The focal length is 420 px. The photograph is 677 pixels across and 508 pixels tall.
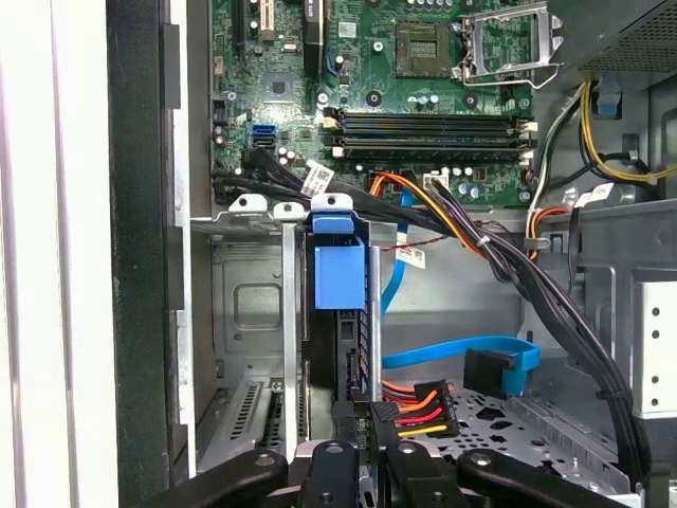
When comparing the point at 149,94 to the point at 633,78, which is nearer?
the point at 149,94

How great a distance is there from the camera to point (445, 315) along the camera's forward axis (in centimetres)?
34.5

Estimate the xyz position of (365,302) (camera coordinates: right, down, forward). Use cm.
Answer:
(1.3, 1.9, 18.6)

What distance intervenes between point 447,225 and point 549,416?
15.7 centimetres

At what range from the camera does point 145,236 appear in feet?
0.501

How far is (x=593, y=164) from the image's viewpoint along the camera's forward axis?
0.992 feet

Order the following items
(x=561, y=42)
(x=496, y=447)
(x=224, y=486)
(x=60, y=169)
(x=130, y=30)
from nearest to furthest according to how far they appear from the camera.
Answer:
(x=224, y=486) → (x=130, y=30) → (x=496, y=447) → (x=561, y=42) → (x=60, y=169)

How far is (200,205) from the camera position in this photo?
27.1 centimetres

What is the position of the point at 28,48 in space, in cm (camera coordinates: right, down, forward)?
(-23.5, -16.1, 31.5)

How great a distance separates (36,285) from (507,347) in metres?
0.337

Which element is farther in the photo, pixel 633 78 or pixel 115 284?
pixel 633 78

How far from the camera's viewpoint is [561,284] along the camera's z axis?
0.891ft

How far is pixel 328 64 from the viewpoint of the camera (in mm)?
300

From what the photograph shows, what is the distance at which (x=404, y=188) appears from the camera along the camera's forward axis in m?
0.284

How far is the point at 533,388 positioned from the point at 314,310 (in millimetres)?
243

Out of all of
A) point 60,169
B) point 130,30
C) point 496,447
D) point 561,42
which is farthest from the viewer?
point 60,169

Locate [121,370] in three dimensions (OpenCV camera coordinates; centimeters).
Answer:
(-7.9, 4.1, 15.3)

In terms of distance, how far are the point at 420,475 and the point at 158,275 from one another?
0.111 meters

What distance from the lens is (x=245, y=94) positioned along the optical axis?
309 mm

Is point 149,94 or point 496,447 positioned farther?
point 496,447

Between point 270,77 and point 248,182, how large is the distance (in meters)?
0.100

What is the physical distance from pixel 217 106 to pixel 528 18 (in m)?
0.250

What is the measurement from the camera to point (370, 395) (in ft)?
0.616
